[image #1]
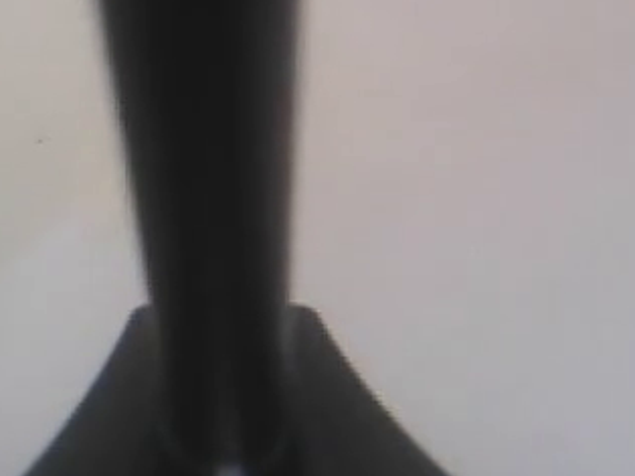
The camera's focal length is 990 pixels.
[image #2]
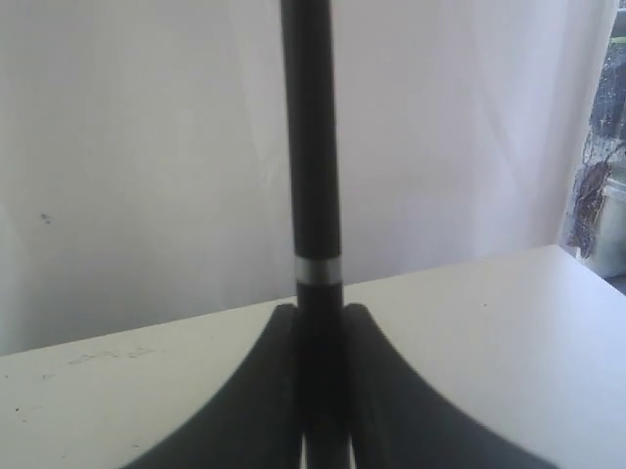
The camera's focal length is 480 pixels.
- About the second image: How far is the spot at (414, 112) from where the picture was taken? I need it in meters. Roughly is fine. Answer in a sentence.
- The distance from the camera to the spot at (414, 112) is 0.52 metres.
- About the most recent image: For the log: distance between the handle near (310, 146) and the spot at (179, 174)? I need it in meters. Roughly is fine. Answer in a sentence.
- The vector from the handle near (310, 146) to the spot at (179, 174) has a length of 0.43 metres.
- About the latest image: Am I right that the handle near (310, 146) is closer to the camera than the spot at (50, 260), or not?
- Yes.
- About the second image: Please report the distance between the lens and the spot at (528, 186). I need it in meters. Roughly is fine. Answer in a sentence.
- From where the picture was taken, the spot at (528, 186) is about 0.59 metres away.
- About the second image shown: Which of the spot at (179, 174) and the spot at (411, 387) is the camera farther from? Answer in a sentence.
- When the spot at (179, 174) and the spot at (411, 387) are compared by camera distance, the farther is the spot at (179, 174).
